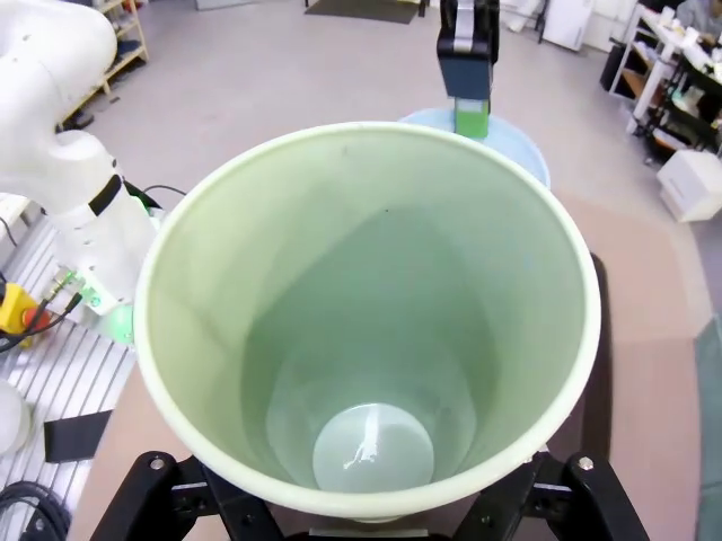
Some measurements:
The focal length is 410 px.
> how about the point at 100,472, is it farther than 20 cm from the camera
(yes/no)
Yes.
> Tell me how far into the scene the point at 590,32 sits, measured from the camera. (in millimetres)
Roughly 2720 mm.
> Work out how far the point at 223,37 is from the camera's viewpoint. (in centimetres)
Roughly 262 cm.
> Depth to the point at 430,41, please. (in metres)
Roughly 2.58 m.
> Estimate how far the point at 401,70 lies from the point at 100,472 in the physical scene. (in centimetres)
Roughly 253 cm.
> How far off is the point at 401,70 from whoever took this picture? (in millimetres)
Roughly 2301 mm.
